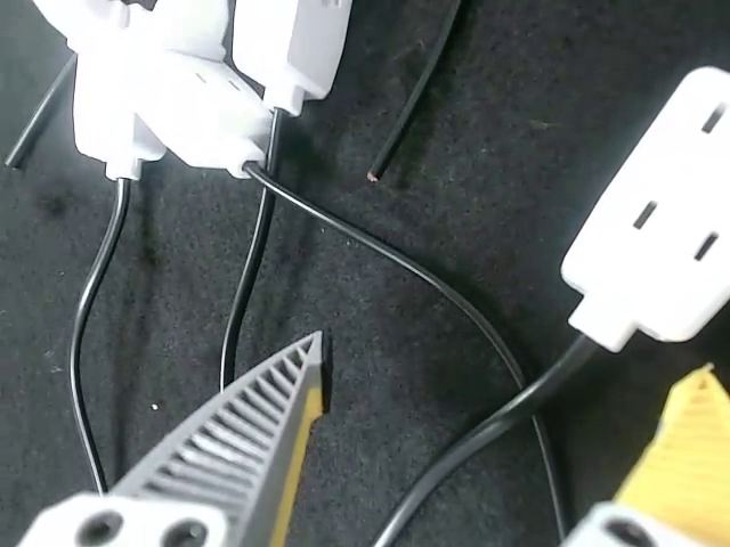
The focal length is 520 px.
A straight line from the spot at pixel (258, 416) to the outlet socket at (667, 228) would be 9.0 centimetres long.
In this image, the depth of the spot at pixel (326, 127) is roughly 16.0 centimetres.
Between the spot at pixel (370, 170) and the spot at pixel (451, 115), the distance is 2.7 centimetres.
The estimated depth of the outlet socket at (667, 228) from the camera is 10.5 centimetres.
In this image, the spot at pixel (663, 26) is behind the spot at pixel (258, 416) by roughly 2.3 centimetres.
